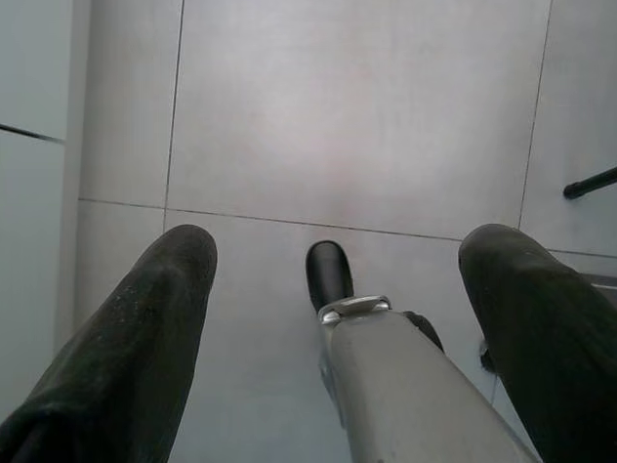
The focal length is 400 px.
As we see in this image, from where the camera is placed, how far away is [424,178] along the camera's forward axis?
628 millimetres

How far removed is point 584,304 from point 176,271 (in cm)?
7.3

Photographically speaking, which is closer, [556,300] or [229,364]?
[556,300]

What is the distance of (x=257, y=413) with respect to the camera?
649 millimetres

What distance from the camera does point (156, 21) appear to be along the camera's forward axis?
61.3 cm

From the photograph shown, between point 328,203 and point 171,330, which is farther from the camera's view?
point 328,203

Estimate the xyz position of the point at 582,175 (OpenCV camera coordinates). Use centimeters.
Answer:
(44.1, -9.1, 63.2)

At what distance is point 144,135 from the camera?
62.3cm

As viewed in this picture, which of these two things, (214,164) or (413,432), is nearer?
(413,432)

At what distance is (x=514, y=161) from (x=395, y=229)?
21.7 cm

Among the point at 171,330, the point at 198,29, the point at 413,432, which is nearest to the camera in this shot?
the point at 171,330

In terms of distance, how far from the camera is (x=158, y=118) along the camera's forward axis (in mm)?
622

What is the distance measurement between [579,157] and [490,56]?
0.711ft

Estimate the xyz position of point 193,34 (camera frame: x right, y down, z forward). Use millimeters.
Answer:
(-178, -305, 614)

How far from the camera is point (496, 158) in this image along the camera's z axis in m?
0.628

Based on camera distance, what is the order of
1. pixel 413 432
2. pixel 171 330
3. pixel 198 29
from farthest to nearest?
pixel 198 29
pixel 413 432
pixel 171 330

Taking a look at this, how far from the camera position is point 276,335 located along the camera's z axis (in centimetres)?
64.1

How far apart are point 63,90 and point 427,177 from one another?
0.527 metres

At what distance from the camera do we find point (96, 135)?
0.621m

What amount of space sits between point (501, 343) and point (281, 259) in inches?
22.05

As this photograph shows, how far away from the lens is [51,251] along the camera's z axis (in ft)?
1.779

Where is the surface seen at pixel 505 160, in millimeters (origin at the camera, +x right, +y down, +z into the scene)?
(313, -113, 629)

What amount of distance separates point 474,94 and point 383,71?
14.9 centimetres
